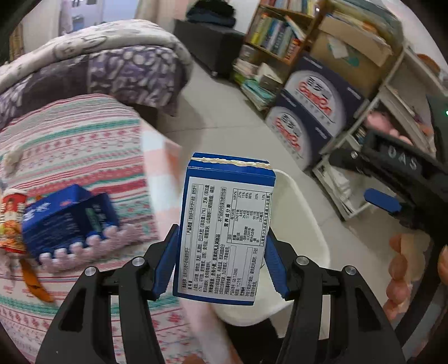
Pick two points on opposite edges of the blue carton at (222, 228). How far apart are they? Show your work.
Physical span: about 5.2 cm
Endpoints: (180, 223), (266, 234)
Span in pixels = sqrt((266 - 180)^2 + (234 - 223)^2) = 87 px
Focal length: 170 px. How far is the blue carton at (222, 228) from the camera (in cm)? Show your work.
Depth = focal length * physical span / span in pixels = 170 * 5.2 / 87 = 10.2 cm
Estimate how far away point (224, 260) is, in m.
0.095
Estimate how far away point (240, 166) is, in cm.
10.6
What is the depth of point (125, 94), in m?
0.391
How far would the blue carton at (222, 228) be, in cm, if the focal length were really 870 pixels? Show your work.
Depth = focal length * physical span / span in pixels = 870 * 5.2 / 87 = 52.0 cm
